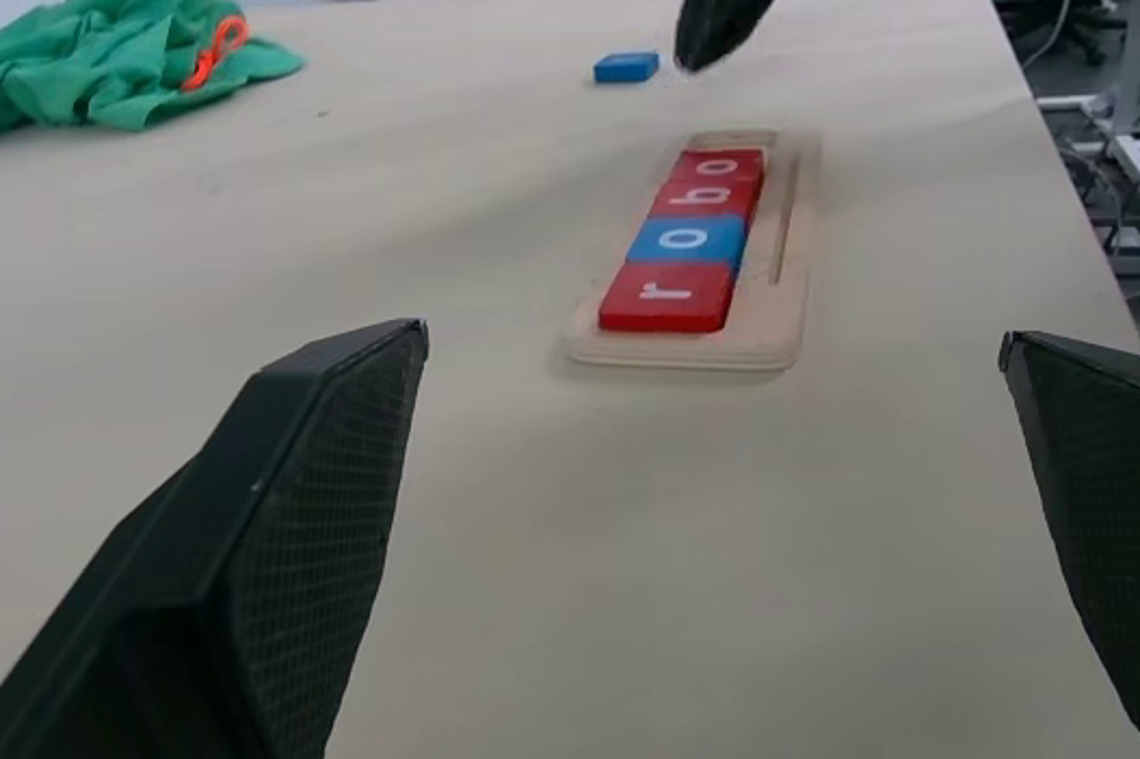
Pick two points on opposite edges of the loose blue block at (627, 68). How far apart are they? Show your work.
Real size ≈ 3.5 cm
Opposite edges: (593, 68), (658, 68)
Size in the image = 658 - 593 = 65 px
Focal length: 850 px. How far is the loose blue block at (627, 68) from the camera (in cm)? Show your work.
Distance = focal length × real size / size in the image = 850 × 3.5 / 65 = 45.8 cm
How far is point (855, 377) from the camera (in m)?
0.209
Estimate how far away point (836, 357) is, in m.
0.217
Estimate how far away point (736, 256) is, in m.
0.240
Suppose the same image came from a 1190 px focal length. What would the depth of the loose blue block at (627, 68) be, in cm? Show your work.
Distance = focal length × real size / size in the image = 1190 × 3.5 / 65 = 64.1 cm
